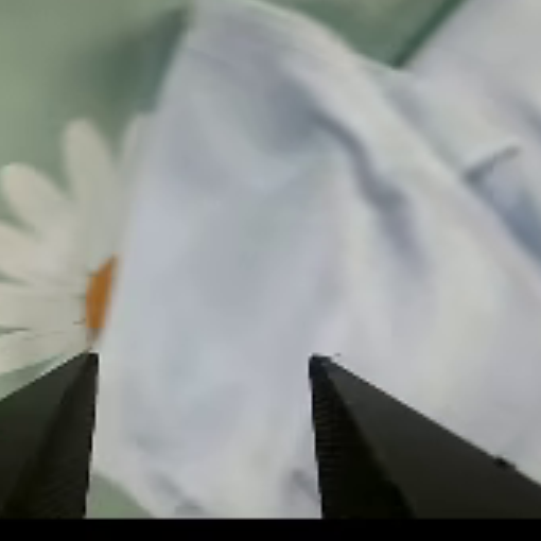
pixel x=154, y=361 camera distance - 0.254 m
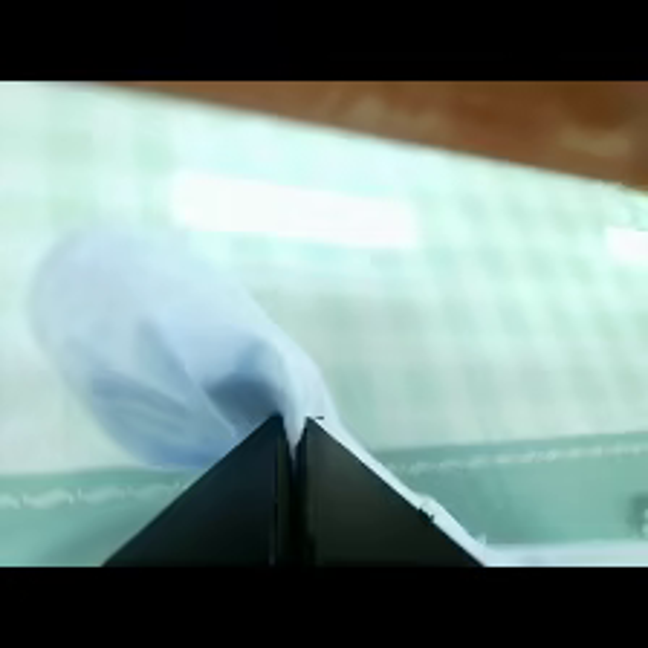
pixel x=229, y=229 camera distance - 0.641 m
